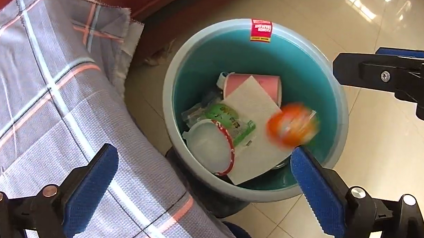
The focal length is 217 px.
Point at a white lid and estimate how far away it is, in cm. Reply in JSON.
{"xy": [211, 145], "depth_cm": 25.2}
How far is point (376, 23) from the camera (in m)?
0.999
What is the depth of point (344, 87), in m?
0.766
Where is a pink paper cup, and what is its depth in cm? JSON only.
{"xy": [265, 84], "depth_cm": 32.1}
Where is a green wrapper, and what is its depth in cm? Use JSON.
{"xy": [227, 118], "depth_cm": 29.2}
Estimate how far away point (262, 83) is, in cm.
32.2
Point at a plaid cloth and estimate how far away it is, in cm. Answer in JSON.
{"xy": [33, 88], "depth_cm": 16.2}
